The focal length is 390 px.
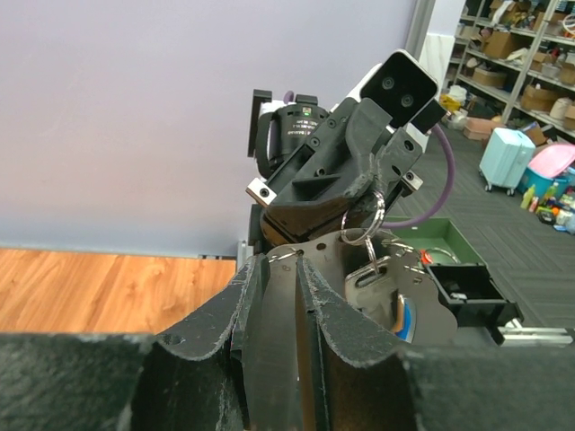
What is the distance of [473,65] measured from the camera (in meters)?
5.812

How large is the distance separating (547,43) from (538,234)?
2827 mm

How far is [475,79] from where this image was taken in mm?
5526

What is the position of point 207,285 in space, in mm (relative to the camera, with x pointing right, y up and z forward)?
(-167, -144, 800)

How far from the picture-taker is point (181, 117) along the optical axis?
2.529ft

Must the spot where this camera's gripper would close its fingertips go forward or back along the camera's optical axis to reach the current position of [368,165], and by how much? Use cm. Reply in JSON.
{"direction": "forward", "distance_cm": 3.1}

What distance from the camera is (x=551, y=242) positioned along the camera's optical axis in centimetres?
287.0

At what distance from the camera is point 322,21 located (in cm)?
70.7

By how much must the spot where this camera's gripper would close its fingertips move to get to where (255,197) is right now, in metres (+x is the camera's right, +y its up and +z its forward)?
(-0.015, 0.029, 0.085)

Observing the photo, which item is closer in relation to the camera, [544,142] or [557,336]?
[557,336]

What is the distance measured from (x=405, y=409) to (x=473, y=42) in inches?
272.86

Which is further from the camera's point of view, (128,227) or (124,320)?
(128,227)

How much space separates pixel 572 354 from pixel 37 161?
0.940m

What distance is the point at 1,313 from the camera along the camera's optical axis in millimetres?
665

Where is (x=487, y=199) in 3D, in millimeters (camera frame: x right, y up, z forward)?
(1730, 135, 3382)

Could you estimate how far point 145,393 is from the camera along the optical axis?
0.103 feet

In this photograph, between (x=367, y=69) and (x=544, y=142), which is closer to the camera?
(x=367, y=69)

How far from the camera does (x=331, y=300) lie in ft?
0.334

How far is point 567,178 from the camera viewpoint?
11.022 ft

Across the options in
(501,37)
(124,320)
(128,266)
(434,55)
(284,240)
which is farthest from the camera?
(501,37)

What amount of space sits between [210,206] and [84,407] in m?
0.865

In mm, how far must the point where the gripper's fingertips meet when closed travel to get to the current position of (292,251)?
22

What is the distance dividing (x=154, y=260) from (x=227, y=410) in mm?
836

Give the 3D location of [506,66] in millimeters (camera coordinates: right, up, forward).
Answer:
(2803, 1907, 5005)

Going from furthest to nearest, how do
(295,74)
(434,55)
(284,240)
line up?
1. (434,55)
2. (295,74)
3. (284,240)

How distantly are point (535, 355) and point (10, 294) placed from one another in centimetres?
87.3

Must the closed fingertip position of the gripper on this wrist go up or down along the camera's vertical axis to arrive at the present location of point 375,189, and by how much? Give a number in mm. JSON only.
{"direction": "up", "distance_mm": 30}
